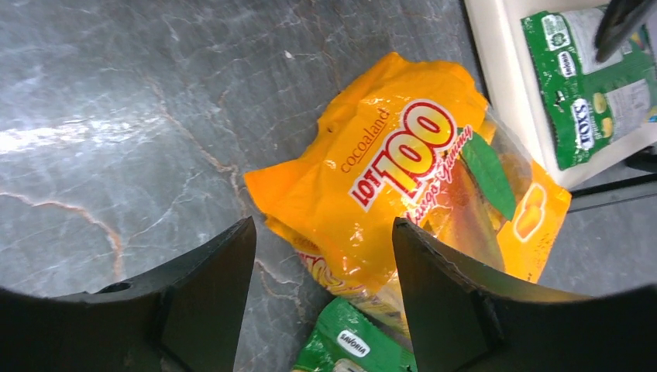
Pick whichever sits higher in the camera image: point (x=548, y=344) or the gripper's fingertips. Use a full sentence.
The gripper's fingertips are higher in the camera image.

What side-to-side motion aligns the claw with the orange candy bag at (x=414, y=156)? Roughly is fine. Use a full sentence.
The horizontal offset in the image from the tool tip to the orange candy bag at (x=414, y=156) is 5cm to the right.

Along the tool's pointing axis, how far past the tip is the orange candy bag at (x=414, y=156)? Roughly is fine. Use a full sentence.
The forward offset of the orange candy bag at (x=414, y=156) from the gripper's fingertips along the gripper's pointing direction is 4cm.

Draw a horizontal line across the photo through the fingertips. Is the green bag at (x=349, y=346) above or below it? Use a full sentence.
The green bag at (x=349, y=346) appears below the fingertips in the photo.

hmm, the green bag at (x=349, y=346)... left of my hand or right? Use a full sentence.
In this image, the green bag at (x=349, y=346) sits on the gripper's right.

